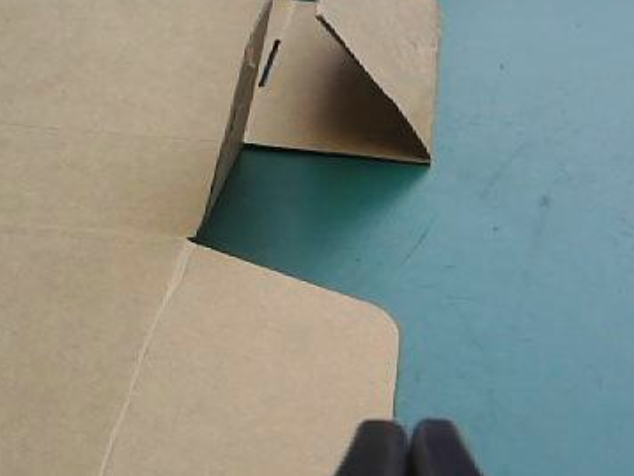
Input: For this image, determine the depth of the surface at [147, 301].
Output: 0.382m
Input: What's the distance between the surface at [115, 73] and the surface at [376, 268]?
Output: 0.225m
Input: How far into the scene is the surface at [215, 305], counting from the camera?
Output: 0.380m
